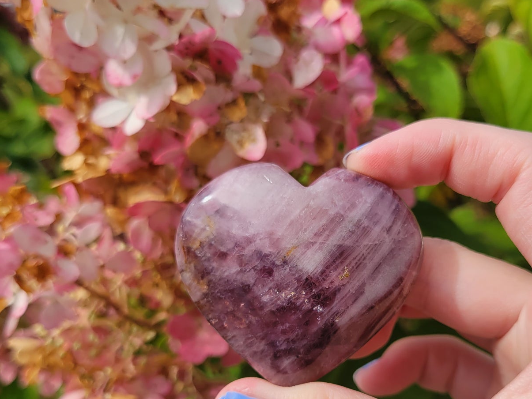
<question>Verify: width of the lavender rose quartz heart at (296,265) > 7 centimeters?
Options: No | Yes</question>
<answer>No</answer>
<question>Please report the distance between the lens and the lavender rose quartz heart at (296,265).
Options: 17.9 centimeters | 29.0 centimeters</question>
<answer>17.9 centimeters</answer>
